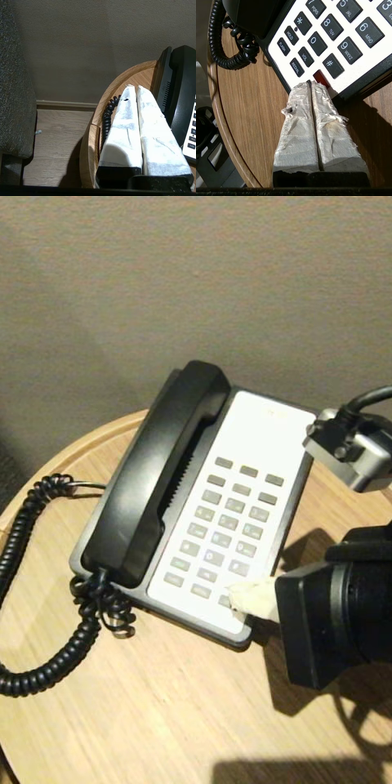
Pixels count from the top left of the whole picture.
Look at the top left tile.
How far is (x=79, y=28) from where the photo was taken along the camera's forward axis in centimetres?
42.6

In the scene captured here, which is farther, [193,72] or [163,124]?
[193,72]

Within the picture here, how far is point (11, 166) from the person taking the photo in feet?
1.829

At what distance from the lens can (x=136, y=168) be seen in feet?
0.235

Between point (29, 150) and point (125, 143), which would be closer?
point (125, 143)

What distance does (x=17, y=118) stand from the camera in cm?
48.2

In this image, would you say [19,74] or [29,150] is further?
[29,150]

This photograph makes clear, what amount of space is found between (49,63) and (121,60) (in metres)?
0.216

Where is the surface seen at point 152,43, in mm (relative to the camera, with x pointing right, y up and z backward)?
(153, 152, -480)

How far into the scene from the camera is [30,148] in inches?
27.21

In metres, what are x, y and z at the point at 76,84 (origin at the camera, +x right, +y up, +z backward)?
(-0.076, 0.051, -0.681)

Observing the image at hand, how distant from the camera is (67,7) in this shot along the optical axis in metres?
0.376

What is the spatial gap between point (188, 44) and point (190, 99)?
289 millimetres

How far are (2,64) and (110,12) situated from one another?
0.794ft

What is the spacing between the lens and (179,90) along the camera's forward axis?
0.919ft

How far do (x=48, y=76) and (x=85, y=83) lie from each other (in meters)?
0.133

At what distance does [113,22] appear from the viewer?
414mm
